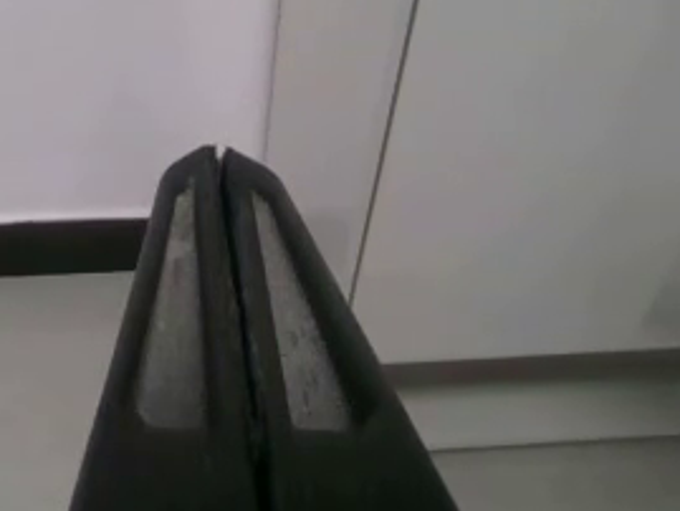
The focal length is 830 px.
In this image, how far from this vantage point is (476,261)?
686mm

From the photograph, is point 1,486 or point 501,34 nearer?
point 501,34

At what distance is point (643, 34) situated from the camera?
0.58 meters

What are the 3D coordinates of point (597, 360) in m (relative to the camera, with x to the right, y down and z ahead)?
(0.260, 0.108, 0.948)

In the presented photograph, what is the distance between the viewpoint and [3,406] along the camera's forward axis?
799 millimetres

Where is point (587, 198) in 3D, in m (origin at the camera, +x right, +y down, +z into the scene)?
(0.180, -0.044, 0.675)

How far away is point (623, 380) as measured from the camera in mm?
954

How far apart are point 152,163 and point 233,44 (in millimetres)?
158

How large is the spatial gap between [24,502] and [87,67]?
427 mm

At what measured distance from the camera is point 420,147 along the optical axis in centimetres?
58.8

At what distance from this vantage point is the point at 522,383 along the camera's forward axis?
92.0cm

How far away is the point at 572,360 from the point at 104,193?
1.731 feet

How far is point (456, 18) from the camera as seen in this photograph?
52.7 cm

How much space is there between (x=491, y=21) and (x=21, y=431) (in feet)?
1.89

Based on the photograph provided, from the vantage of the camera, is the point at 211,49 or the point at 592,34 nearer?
the point at 592,34

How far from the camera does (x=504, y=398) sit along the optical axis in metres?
0.91

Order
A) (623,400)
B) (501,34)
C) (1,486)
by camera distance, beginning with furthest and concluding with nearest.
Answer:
1. (623,400)
2. (1,486)
3. (501,34)

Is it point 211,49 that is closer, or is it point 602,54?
point 602,54

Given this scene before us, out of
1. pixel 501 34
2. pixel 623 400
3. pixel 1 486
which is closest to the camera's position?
pixel 501 34

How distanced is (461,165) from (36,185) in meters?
0.48

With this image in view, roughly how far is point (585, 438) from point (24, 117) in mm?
660

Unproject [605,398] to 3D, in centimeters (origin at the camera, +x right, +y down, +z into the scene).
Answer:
(26.5, 14.6, 94.2)

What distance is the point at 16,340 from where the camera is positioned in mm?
849
